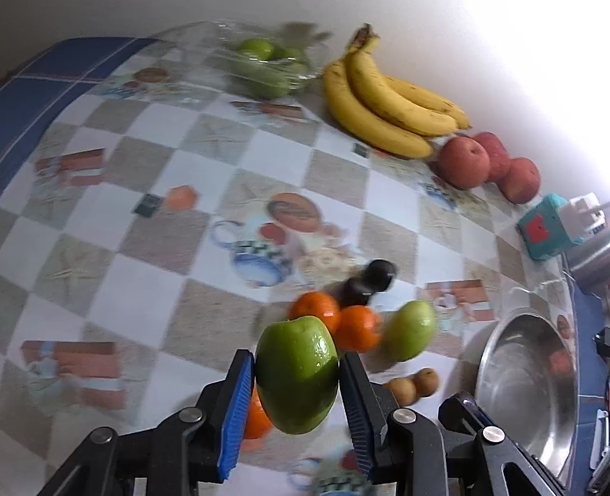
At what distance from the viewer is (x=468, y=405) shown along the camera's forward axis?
6.03 inches

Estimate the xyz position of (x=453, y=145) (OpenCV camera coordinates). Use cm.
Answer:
(19.3, -13.8, 34.9)

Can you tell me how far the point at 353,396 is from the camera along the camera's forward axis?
0.295 feet

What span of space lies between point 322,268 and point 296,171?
0.10m

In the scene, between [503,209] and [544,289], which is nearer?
[544,289]

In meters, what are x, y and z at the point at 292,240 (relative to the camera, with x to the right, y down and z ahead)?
(-0.011, -0.006, 0.263)

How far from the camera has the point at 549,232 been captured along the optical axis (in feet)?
1.10

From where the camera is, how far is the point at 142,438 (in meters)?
0.07

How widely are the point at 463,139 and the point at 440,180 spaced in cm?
6.6

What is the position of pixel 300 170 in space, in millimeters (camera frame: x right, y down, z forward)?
(-5, -78, 302)

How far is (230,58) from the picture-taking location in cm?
30.5

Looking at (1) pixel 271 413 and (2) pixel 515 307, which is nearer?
(1) pixel 271 413

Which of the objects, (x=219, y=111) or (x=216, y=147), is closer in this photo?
(x=216, y=147)

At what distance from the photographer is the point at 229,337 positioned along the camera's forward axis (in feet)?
0.69

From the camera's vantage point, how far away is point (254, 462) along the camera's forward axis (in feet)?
0.56

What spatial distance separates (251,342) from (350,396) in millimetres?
133

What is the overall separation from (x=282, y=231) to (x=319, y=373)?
0.17 m

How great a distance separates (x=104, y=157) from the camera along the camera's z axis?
0.25m

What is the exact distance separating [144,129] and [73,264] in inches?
6.39

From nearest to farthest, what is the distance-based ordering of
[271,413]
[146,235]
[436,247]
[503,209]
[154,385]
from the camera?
[271,413]
[154,385]
[146,235]
[436,247]
[503,209]

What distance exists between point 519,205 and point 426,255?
289 mm

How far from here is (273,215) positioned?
27.0cm

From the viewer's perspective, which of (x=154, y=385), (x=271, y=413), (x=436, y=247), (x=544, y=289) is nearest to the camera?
(x=271, y=413)
